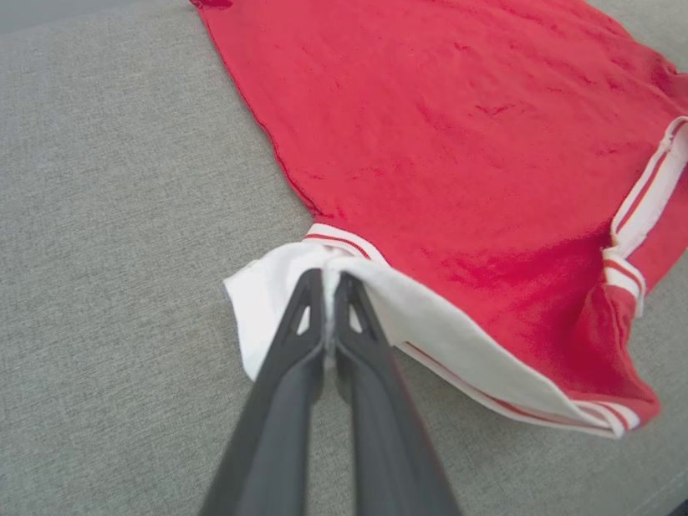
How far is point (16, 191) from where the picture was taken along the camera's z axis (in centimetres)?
21.6

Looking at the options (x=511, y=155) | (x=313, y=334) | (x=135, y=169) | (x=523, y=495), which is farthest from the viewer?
(x=511, y=155)

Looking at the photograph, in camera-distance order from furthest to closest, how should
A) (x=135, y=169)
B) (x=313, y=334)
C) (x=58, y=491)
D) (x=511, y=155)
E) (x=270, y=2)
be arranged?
(x=270, y=2), (x=511, y=155), (x=135, y=169), (x=58, y=491), (x=313, y=334)

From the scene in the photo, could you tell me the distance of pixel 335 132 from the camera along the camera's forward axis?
0.256m

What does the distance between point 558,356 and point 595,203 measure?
3.98 inches

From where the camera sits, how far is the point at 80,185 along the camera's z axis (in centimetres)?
22.2

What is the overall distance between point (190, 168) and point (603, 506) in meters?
0.271

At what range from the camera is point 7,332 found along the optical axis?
180 mm

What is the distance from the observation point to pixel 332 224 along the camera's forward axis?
0.223m

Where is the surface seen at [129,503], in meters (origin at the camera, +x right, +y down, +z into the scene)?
(-0.089, 0.102, 0.161)

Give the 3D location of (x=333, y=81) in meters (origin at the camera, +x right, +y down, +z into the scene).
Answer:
(-0.008, -0.123, 0.280)

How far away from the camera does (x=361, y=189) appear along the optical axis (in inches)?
9.33

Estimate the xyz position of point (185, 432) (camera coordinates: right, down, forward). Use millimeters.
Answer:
(-70, 77, 174)

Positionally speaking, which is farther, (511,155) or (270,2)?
(270,2)

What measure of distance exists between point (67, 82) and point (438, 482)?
1.082ft

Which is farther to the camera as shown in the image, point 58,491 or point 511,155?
point 511,155

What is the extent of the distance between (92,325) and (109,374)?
0.026 metres

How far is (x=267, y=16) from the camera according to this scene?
0.305 meters

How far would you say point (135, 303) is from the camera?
0.194m

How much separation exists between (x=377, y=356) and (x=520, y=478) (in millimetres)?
159

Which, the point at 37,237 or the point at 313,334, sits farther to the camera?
the point at 37,237

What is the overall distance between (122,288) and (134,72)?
170 millimetres

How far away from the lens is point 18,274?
193 millimetres
